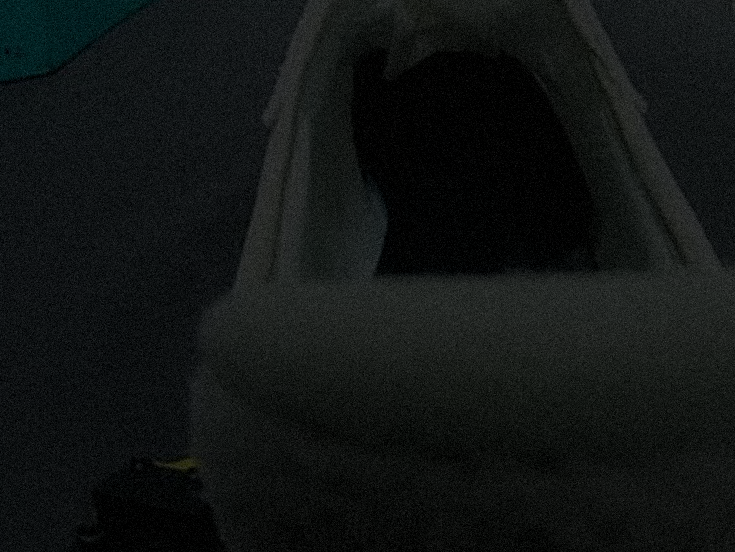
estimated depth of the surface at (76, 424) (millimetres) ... 146
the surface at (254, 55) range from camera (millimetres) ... 349
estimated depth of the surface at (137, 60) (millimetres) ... 358
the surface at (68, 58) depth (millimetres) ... 369
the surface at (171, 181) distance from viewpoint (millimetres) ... 237
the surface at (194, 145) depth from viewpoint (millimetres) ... 260
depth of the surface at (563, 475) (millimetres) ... 38
